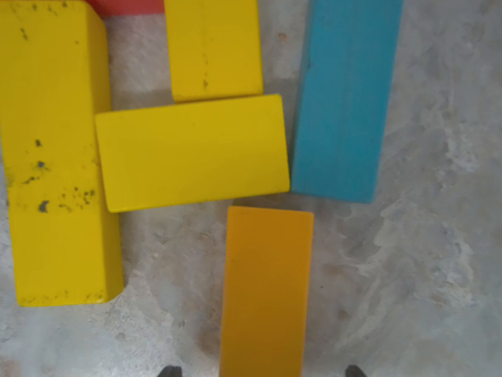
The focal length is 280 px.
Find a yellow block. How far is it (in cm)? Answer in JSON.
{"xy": [49, 37], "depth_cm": 9.1}
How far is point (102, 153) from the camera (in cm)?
9.4
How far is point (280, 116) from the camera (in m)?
0.10
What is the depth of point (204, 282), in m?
0.11
